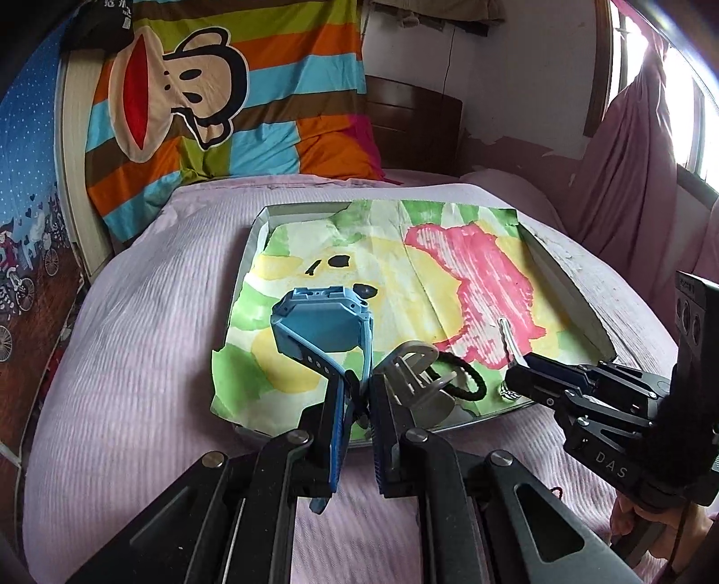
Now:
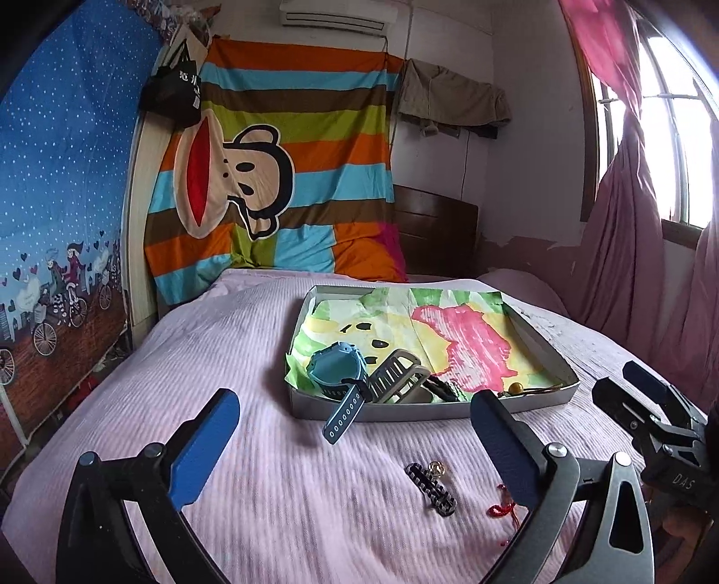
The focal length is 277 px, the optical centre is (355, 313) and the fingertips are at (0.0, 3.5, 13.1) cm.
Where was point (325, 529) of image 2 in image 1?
out of view
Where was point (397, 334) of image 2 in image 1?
[387, 269]
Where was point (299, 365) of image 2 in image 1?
[244, 352]
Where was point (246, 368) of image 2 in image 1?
[166, 387]
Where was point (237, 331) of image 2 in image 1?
[154, 311]
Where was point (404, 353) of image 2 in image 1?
[409, 348]
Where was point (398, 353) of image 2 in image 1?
[402, 352]
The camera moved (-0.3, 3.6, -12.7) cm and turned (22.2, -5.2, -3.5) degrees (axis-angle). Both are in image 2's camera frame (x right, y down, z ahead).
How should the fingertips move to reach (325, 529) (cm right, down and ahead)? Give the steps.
Same point in image 1: out of view, so can't triangulate
Estimated depth ≈ 13.0 cm
Right of the camera ≈ -1.8 cm
Down from the camera ≈ 13.2 cm
Offset = (right, down, depth) - fingertips = (-1.8, 13.2, 13.0) - (0.0, 3.5, 13.1) = (-1.8, 9.7, -0.1) cm
If I closed now, would that point be between the fingertips? no
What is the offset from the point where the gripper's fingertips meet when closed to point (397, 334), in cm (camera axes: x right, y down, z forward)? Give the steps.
Same point in image 1: (387, 269)
Lens distortion: small
Corrected for the turn = (387, 269) rotated by (-22.2, 5.2, 3.5) degrees = (413, 381)
Shift in y = 381 - 334 = 47 px
Pixels from centre = 381 - 313 = 68 px
Depth = (focal length * move down - pixels from centre * move ahead) / shift = (277 * 3.6 - 68 * (-12.7)) / 47 = (997.2 - (-863.6)) / 47 = 1860.8 / 47 = 39.6 cm
Right of the camera = (x - centre x) * depth / focal length = (397 - 355) * 39.6 / 277 = 6.0 cm
Down from the camera = (y - centre y) * depth / focal length = (334 - 313) * 39.6 / 277 = 3.0 cm
Offset = (right, down, depth) - fingertips = (6.0, 3.0, 39.6) - (0.0, 3.5, 13.1) = (6.0, -0.5, 26.5) cm
If I closed now, would that point be between the fingertips? no
